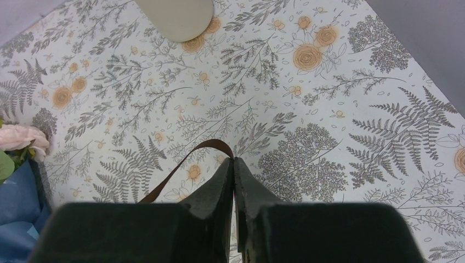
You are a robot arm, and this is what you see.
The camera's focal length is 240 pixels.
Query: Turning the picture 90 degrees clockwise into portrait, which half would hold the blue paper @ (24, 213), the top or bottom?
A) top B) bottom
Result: A
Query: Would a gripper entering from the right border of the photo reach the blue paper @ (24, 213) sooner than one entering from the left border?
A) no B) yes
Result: A
